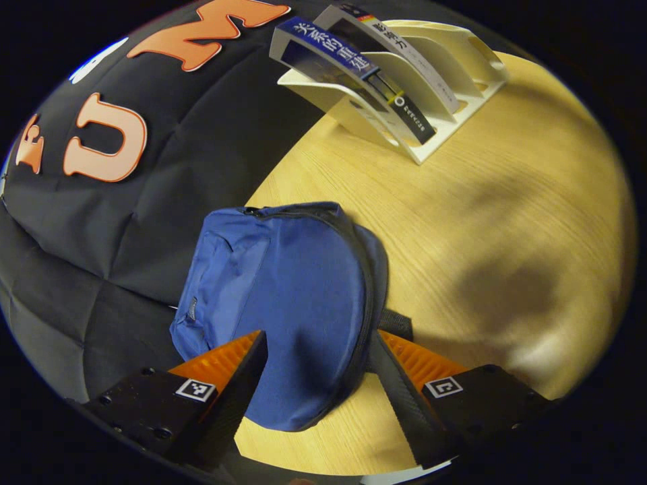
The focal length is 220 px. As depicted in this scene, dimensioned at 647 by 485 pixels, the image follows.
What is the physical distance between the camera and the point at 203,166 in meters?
0.509

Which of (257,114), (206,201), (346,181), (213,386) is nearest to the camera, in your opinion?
(213,386)

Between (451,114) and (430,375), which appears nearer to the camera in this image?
(430,375)

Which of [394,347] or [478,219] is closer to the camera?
[394,347]

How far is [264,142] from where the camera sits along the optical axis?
52.9cm

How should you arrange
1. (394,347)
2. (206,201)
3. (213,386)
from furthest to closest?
(206,201) > (394,347) > (213,386)

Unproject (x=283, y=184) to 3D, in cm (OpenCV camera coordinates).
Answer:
(-9.5, -15.9, 49.3)

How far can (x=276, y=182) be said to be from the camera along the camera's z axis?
53.1 cm

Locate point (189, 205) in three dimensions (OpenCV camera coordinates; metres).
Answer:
(-0.423, -0.136, 0.582)

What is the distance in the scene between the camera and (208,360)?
0.293 ft

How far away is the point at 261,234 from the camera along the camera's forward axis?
279 mm

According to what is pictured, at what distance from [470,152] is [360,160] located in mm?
170

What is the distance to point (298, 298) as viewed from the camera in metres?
0.187

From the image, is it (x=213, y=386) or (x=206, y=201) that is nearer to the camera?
(x=213, y=386)

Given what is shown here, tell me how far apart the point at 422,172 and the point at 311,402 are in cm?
27.3

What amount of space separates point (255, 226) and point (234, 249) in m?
0.052

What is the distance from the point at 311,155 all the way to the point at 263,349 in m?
0.448

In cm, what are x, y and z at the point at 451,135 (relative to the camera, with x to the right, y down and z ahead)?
(14.9, -14.0, 18.8)

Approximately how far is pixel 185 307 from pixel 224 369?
337 millimetres

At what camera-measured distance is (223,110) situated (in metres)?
0.405

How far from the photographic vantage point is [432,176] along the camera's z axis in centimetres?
19.5

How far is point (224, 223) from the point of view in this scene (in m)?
0.352

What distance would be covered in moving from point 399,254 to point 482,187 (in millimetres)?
110
